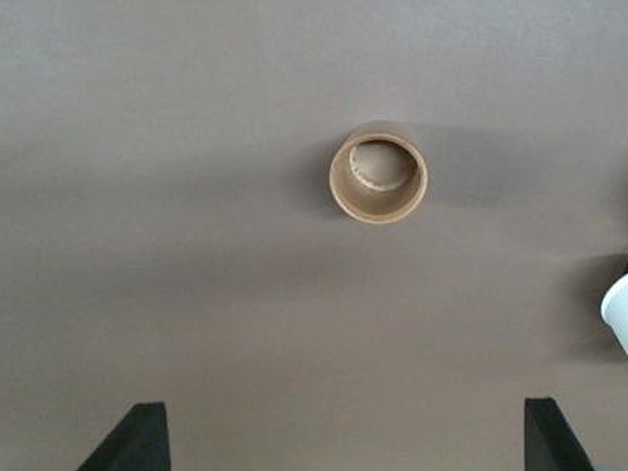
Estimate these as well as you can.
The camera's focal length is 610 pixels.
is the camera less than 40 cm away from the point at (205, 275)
No.
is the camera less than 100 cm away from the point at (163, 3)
Yes.
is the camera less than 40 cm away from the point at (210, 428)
No.
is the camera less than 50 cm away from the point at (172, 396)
No.
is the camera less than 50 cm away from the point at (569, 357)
No.
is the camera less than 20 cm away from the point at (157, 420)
Yes.
